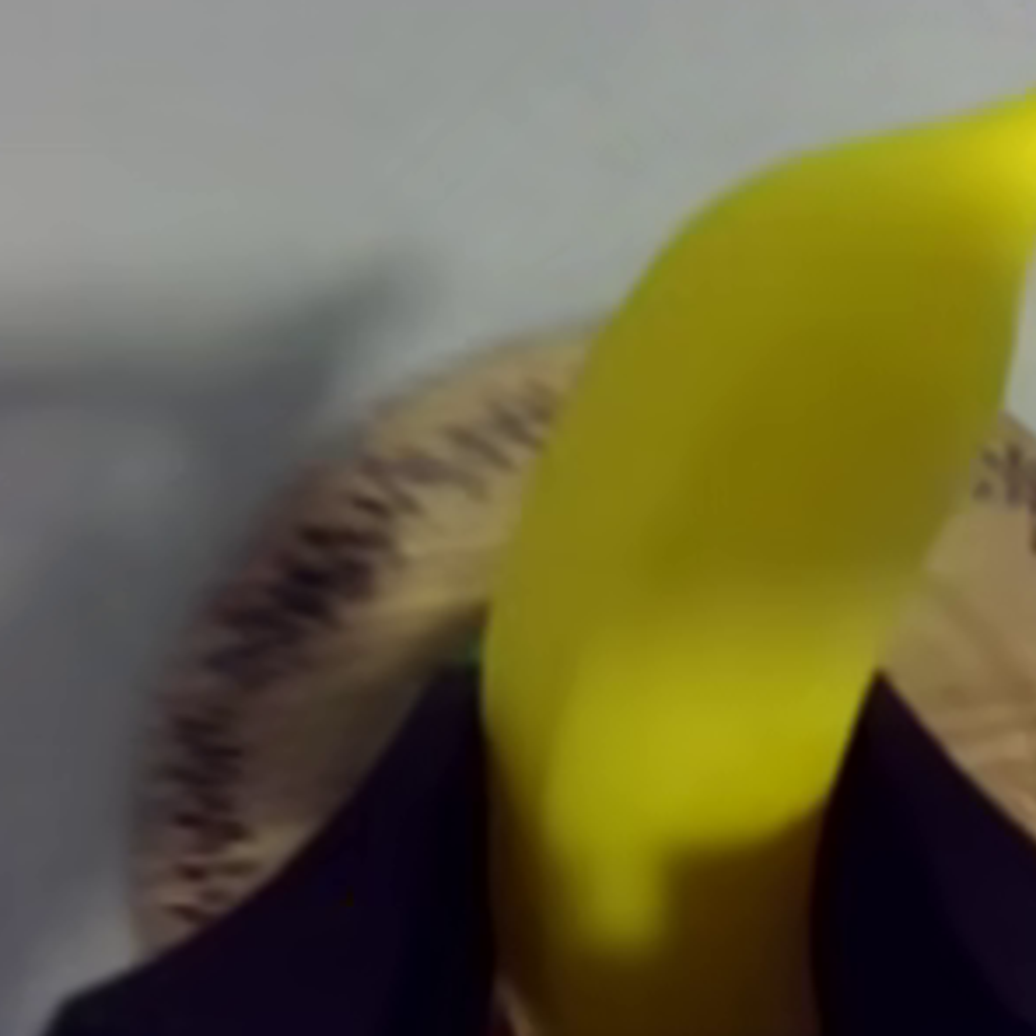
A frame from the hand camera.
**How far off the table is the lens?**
38.0 centimeters

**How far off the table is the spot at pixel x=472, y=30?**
0.0 centimeters

